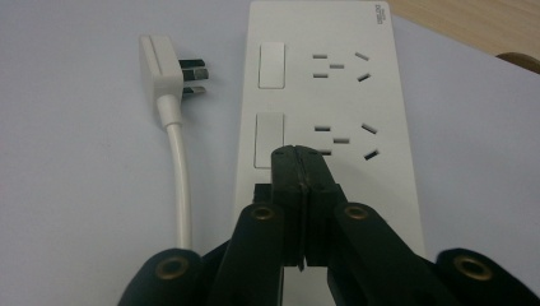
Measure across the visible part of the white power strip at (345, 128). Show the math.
Actual size ≈ 8.3 cm
Endpoints: (241, 128), (406, 128)
Apparent size = 406 - 241 = 165 px
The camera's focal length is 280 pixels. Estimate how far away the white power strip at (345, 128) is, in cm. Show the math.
Distance from the camera = focal length * actual size / apparent size = 280 * 8.3 / 165 = 14.1 cm
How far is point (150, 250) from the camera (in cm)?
14.4
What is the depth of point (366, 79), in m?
0.147
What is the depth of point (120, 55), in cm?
18.9
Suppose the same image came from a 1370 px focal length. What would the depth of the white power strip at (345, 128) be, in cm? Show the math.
Distance from the camera = focal length * actual size / apparent size = 1370 * 8.3 / 165 = 68.9 cm
